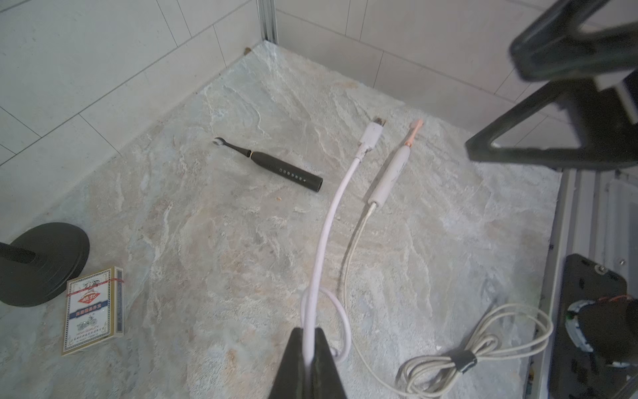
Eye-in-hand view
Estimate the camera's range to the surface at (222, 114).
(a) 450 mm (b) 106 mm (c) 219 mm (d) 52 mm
a
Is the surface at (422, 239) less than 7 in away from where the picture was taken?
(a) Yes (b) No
b
